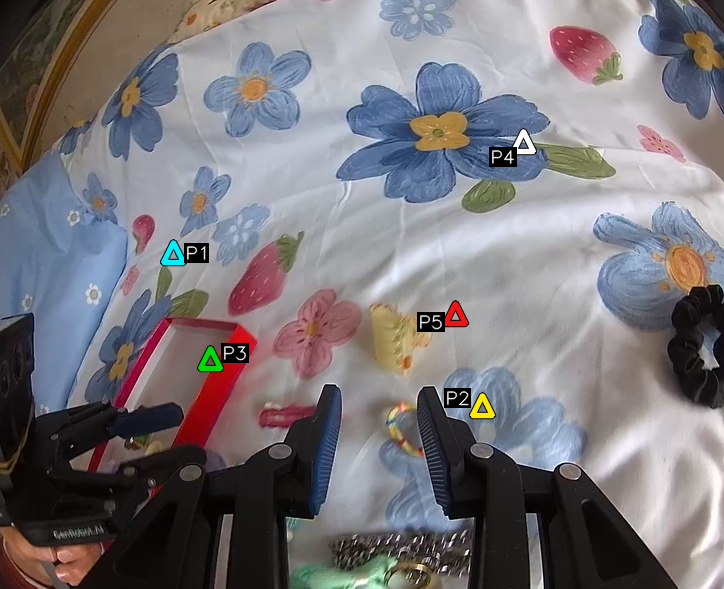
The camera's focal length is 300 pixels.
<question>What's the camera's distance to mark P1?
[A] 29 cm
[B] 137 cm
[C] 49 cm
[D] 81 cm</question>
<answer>[C] 49 cm</answer>
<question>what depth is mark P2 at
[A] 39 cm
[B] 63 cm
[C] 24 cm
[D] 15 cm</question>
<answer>[D] 15 cm</answer>
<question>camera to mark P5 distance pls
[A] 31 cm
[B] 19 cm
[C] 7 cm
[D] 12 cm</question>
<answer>[B] 19 cm</answer>
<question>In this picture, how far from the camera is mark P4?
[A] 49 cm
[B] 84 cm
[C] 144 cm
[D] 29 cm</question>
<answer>[D] 29 cm</answer>
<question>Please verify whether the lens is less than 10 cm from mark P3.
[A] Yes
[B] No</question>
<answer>[B] No</answer>
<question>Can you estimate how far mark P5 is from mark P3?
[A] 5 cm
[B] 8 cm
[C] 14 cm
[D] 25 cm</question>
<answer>[D] 25 cm</answer>
